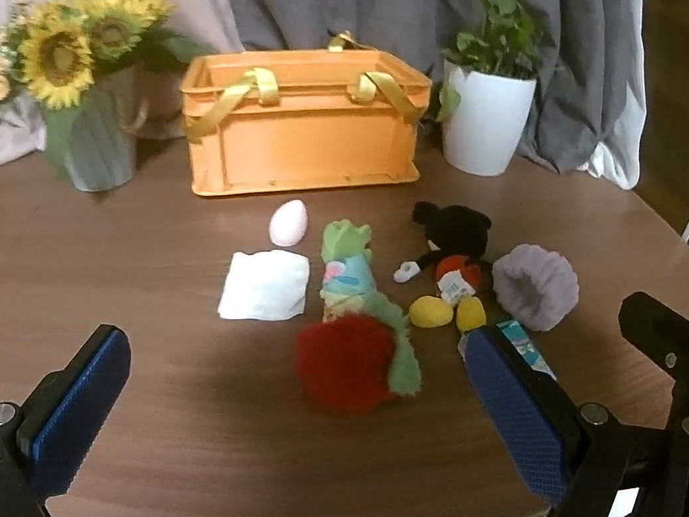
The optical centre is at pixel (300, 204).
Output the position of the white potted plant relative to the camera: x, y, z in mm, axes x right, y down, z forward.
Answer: (252, -138, 486)
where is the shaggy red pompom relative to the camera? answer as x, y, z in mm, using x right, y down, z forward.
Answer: (30, 100, 246)
